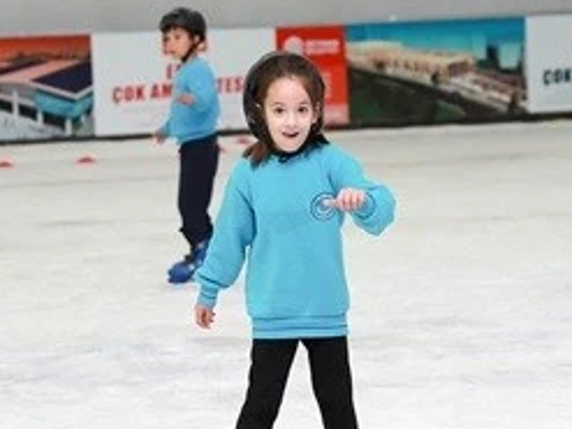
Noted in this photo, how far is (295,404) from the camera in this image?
7.78 m

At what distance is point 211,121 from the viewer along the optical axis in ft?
37.4

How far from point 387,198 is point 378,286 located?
5351 mm

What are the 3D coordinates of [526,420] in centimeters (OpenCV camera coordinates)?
(81, 69, 740)

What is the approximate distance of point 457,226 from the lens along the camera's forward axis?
13580 mm

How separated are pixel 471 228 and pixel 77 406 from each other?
230 inches

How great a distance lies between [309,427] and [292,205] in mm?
1798

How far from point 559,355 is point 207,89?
317 centimetres

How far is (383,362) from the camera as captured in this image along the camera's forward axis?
28.6ft

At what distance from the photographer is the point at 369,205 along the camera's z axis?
5567 millimetres

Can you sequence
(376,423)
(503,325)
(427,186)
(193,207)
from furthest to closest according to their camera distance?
(427,186) > (193,207) > (503,325) > (376,423)

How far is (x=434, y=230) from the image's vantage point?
13.4 m

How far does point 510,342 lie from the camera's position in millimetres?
9089

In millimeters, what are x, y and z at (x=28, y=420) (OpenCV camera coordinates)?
(-895, 718, 7682)

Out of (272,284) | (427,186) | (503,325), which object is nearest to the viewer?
(272,284)

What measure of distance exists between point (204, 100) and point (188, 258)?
0.81m

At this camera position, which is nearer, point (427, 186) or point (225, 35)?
point (427, 186)

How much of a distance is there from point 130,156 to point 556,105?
511 cm

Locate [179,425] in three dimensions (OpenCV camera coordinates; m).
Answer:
(-0.36, 0.72, 7.49)

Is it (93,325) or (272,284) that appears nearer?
(272,284)

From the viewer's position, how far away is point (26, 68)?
21.3 metres

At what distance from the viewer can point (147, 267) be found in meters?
11.9

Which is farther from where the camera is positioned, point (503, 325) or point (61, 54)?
point (61, 54)
